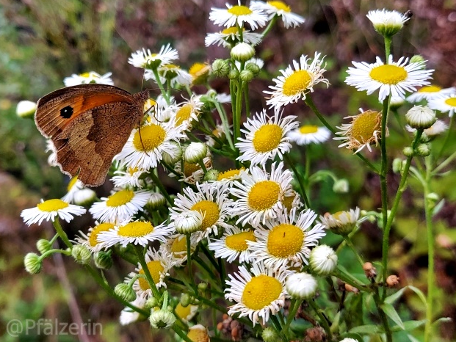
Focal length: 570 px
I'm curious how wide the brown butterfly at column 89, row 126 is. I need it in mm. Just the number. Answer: 21
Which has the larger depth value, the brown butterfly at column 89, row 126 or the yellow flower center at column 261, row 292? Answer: brown butterfly
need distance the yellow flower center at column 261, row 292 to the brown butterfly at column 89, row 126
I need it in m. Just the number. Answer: 0.065
